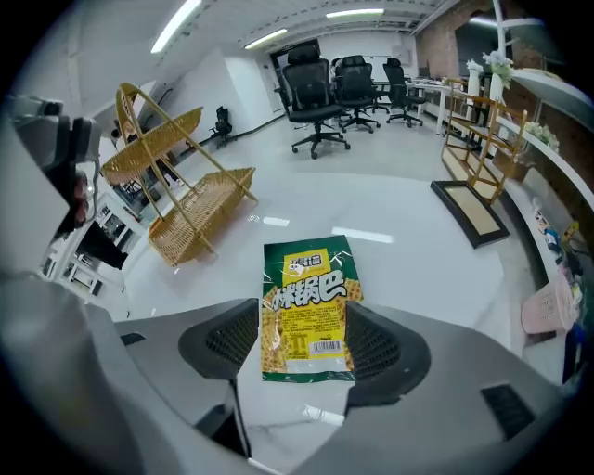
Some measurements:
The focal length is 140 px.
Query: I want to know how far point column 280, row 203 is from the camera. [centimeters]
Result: That's 28.5 centimeters.
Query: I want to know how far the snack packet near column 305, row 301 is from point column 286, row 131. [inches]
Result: About 124.8 inches, straight-line.
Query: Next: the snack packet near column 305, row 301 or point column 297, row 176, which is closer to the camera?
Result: That would be the snack packet near column 305, row 301.
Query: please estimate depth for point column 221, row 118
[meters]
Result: Roughly 2.999 meters.
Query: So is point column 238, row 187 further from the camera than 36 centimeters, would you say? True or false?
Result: false
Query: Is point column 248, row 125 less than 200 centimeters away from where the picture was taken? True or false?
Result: false
